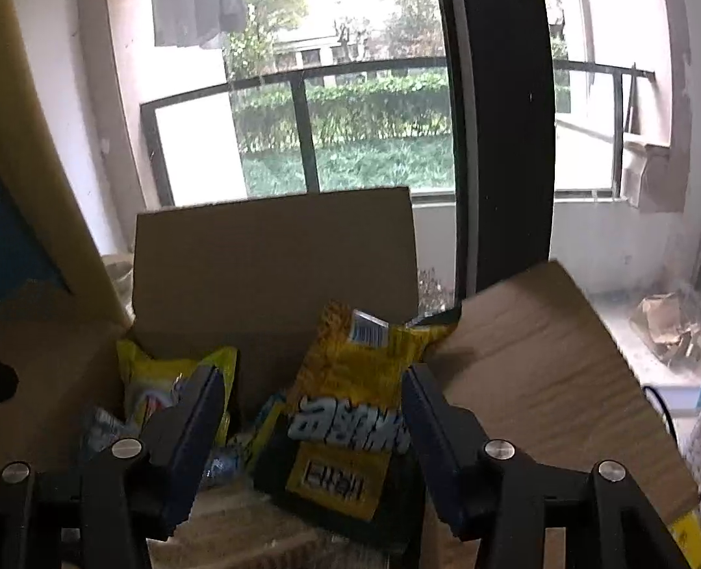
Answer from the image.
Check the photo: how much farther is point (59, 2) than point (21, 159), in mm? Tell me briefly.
By about 764 millimeters.
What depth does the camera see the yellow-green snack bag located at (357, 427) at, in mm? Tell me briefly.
Close to 237 millimeters.
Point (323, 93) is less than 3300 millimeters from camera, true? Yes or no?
Yes
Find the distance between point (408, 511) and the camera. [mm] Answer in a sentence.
That's 206 millimeters.
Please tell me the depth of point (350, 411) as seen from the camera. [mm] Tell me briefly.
243 millimeters.
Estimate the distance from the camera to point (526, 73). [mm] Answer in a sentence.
I'd say 237 millimeters.
